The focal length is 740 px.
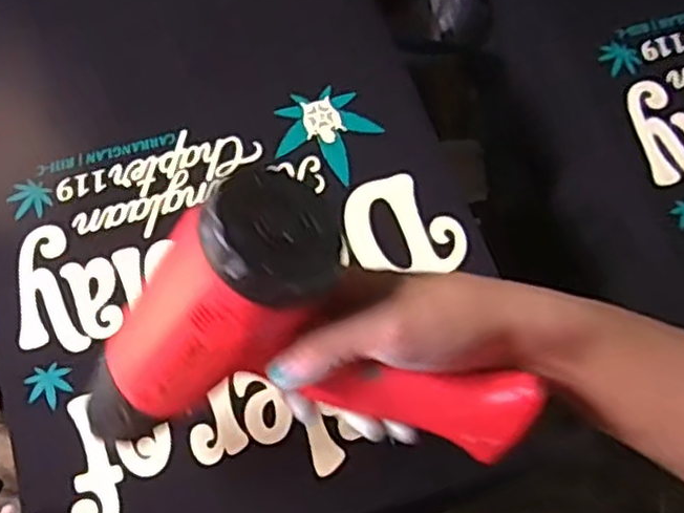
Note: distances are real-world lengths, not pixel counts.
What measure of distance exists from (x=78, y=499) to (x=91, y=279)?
6.72 inches

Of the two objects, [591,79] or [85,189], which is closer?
[85,189]

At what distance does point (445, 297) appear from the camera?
354mm

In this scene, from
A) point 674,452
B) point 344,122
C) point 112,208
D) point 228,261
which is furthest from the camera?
point 344,122

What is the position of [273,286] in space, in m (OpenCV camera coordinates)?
(-0.031, 0.013, 0.314)

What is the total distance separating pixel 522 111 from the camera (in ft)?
2.698

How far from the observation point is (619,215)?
0.700 m

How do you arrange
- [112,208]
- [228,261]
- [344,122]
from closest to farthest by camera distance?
[228,261] → [112,208] → [344,122]

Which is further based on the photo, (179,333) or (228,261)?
(179,333)

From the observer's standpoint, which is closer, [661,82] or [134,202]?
[134,202]

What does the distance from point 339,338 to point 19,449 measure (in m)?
0.311

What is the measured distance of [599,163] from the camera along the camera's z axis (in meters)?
0.707

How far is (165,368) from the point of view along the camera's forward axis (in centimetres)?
36.7

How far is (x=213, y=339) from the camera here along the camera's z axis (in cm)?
34.0

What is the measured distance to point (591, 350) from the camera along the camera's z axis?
14.68 inches

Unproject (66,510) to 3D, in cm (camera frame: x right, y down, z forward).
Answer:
(-20.0, 18.5, 51.1)

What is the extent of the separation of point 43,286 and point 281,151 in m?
0.237

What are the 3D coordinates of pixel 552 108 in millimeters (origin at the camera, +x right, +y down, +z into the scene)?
(198, -145, 765)

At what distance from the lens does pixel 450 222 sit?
64.1 cm

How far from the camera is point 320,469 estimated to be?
55.0 centimetres

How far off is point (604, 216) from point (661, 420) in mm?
350

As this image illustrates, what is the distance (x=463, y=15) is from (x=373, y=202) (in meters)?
0.875

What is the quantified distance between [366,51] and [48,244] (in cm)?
34.2
